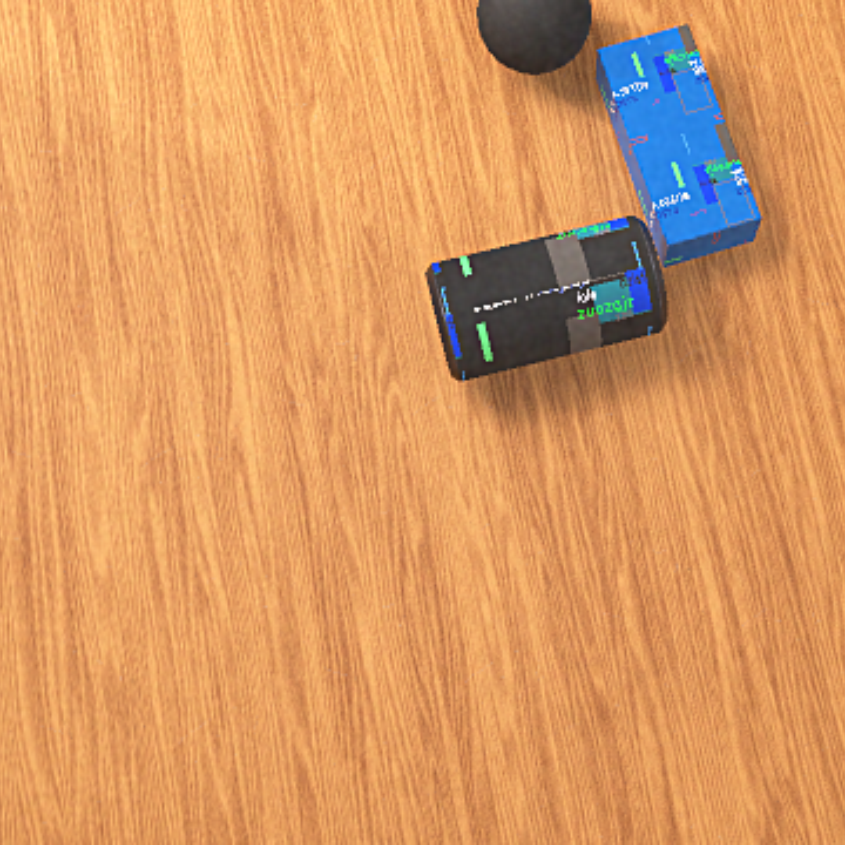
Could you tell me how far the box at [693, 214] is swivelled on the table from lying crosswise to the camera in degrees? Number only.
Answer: 74
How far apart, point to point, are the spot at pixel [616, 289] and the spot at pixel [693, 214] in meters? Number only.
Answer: 0.08
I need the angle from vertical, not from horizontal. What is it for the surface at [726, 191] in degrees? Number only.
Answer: 90
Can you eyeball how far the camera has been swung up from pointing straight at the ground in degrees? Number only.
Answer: 16
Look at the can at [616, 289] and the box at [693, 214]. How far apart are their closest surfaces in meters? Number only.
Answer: 0.01
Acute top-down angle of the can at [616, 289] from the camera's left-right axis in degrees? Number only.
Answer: 13
